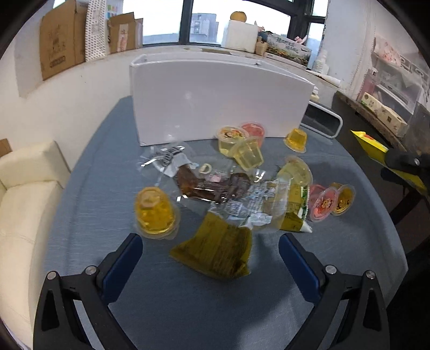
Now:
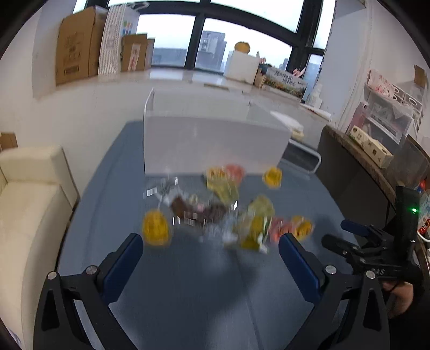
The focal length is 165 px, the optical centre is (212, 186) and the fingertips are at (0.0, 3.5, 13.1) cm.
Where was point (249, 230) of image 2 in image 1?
[285, 204]
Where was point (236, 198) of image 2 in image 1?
[260, 164]
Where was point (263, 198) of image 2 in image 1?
[295, 161]
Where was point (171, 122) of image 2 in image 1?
[168, 70]
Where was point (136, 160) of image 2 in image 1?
[128, 134]
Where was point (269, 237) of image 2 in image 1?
[309, 212]
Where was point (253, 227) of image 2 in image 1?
[290, 198]
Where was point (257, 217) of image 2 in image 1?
[293, 186]
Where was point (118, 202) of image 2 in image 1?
[106, 181]
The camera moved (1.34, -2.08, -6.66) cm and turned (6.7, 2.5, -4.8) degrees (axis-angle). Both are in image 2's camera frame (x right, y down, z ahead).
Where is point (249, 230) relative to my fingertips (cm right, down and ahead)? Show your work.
In image 1: (285, 204)
Lens distortion: too large to triangulate
Depth by eye ≈ 21.8 cm
Right of the camera ≈ 5.1 cm
Down from the camera ≈ 6.1 cm
From the fingertips = (right, down, depth) - fingertips = (5.1, 6.1, 21.8) - (0.0, 3.5, 13.1) = (5.1, 2.6, 8.7) cm
Between the fingers? no
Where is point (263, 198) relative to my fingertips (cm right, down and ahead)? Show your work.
In image 1: (295, 161)
Lens distortion: too large to triangulate
Depth by eye ≈ 26.7 cm
Right of the camera ≈ 8.6 cm
Down from the camera ≈ 2.0 cm
From the fingertips = (right, down, depth) - fingertips = (8.6, 2.0, 26.7) - (0.0, 3.5, 13.1) = (8.6, -1.5, 13.6) cm
Between the fingers? no
